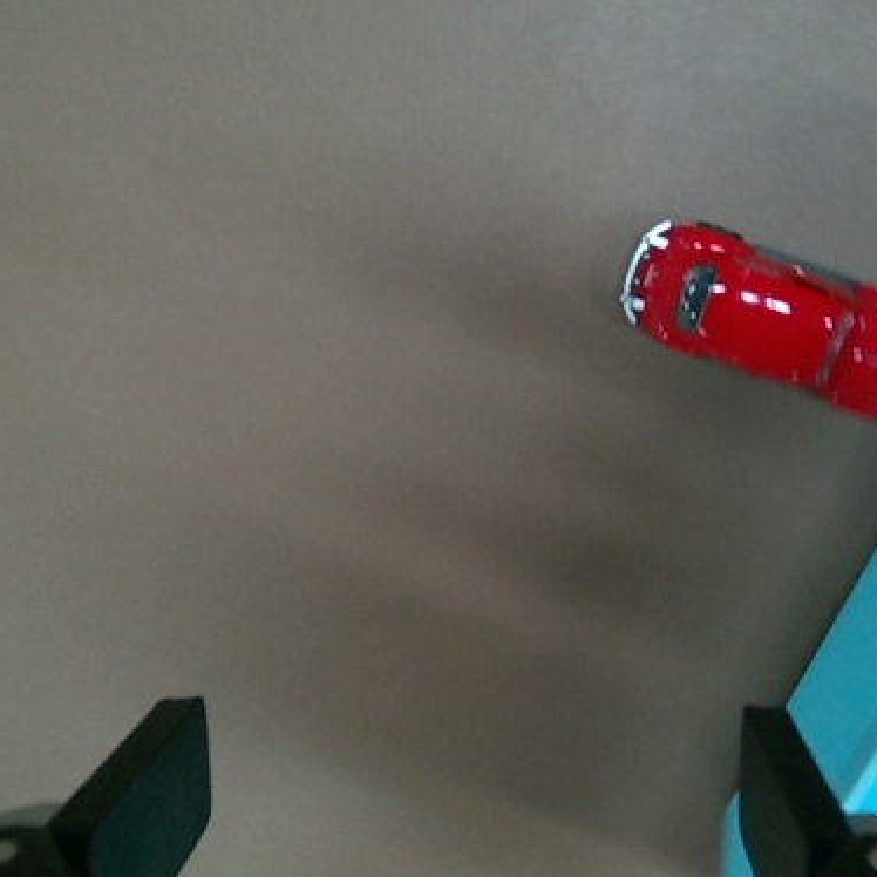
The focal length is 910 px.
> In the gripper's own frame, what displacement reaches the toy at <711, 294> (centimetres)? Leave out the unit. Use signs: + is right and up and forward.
[+6.9, +7.7, +14.9]
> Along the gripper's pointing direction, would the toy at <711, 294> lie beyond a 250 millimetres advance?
No.
